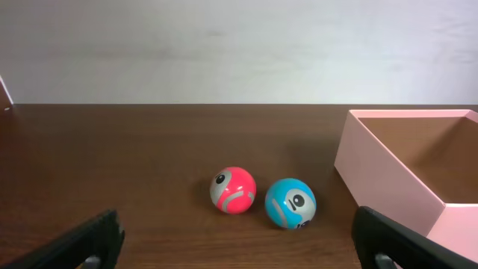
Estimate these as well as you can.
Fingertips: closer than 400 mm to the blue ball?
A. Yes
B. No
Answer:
A
